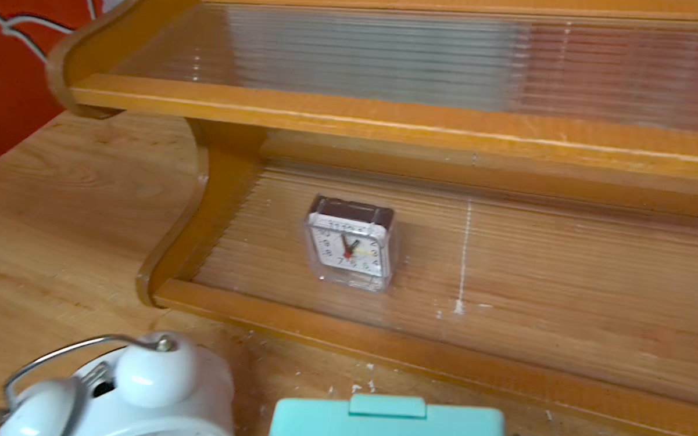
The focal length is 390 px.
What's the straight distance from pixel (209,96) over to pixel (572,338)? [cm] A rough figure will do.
27 centimeters

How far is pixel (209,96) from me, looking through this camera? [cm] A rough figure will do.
21 centimeters

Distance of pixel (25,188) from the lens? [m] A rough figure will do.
0.47 meters

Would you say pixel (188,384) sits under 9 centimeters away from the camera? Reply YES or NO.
NO

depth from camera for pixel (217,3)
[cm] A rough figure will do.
31 centimeters

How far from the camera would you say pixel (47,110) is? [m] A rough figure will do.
0.60 meters

